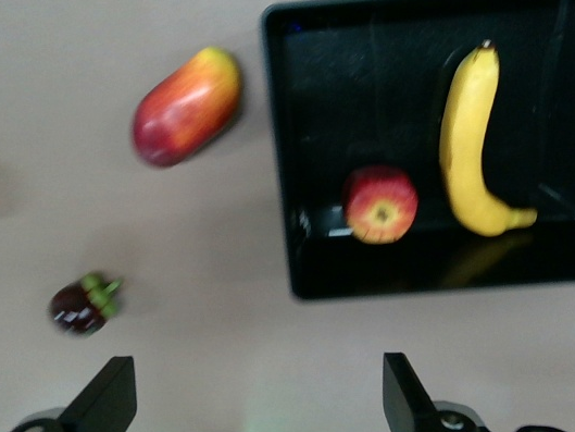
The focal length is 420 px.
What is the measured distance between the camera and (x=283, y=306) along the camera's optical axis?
1.646ft

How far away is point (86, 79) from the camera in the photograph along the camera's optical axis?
390 millimetres

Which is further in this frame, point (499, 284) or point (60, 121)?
point (60, 121)

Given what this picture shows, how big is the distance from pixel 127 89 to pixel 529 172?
1.335 feet

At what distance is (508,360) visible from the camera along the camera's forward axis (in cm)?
53.2

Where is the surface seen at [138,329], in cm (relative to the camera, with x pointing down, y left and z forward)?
(13.9, 18.3, 51.9)

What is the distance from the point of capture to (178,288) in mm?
492

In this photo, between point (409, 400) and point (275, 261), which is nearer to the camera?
point (409, 400)

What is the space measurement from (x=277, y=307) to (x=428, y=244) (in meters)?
0.189

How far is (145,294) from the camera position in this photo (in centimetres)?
49.6

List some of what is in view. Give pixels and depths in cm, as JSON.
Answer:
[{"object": "mangosteen", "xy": [83, 305], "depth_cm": 45.0}]

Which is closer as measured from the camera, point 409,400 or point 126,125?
point 409,400

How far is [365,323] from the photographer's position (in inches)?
20.13

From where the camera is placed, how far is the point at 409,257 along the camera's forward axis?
41.4 centimetres

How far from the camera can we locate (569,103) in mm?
395

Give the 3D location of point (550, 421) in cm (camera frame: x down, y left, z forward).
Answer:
(28.0, -35.9, 57.7)

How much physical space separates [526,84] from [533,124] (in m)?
0.041

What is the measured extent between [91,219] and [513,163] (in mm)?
445
